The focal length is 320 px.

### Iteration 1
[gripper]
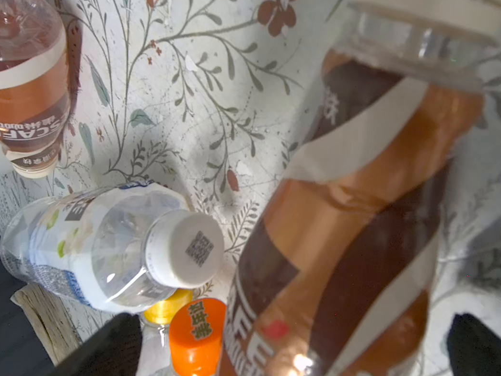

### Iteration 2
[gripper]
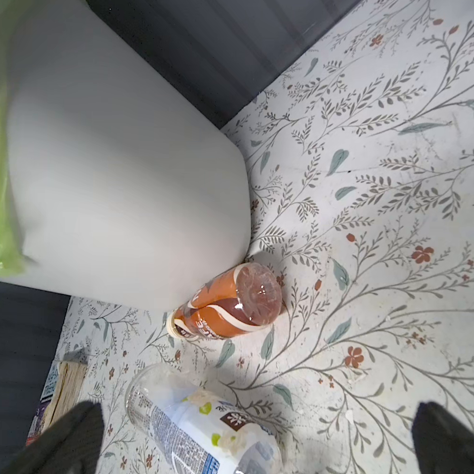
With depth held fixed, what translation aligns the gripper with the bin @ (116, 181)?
To aim the arm at the bin @ (116, 181), jog it 113 mm to the left and 9 mm up.

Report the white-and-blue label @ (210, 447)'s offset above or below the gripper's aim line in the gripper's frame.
In the end effector frame, the vertical misalignment between the approach axis and the white-and-blue label @ (210, 447) is 150 mm down.

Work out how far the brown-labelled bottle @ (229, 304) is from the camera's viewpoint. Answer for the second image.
The range from the camera to the brown-labelled bottle @ (229, 304) is 277 mm.

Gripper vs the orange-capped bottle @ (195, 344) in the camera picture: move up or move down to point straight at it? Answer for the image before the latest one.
In the gripper's camera frame, the direction toward the orange-capped bottle @ (195, 344) is down.

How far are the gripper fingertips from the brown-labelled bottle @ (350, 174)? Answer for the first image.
The gap from the gripper tips to the brown-labelled bottle @ (350, 174) is around 51 mm.

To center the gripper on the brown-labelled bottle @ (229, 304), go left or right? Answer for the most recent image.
The lateral correction needed for the brown-labelled bottle @ (229, 304) is to the left.

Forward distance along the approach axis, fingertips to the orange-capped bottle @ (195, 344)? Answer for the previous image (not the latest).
The forward offset of the orange-capped bottle @ (195, 344) from the gripper's fingertips along the gripper's axis is 31 mm.

